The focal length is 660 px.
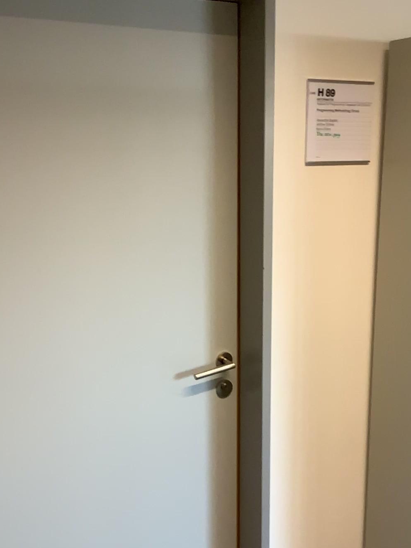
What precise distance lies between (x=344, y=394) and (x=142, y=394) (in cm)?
60

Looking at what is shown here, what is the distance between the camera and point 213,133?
1.78 metres

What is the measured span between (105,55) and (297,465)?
4.10 feet

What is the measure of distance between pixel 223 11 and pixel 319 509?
146 cm

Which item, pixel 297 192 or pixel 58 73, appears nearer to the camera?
pixel 58 73

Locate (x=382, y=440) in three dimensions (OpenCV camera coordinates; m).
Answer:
(0.52, 0.50, 1.93)

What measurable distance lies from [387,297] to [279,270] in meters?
0.33

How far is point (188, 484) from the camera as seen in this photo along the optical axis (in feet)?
6.41

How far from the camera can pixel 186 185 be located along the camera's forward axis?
178 centimetres

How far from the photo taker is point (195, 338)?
1.88 meters

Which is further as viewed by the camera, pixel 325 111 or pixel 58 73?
pixel 325 111

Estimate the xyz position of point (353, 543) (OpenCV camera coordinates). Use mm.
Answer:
(478, 869, 2099)

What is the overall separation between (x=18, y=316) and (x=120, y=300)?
261 millimetres

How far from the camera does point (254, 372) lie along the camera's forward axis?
72.8 inches

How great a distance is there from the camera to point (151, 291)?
1785 millimetres

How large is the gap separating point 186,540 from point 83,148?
1.18 m

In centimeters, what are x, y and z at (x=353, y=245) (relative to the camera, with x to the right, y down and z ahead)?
(42, -8, 188)

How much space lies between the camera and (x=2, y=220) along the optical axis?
5.22ft

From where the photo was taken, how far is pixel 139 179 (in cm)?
172

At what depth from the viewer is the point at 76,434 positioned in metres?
1.77

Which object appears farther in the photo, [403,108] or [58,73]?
[403,108]
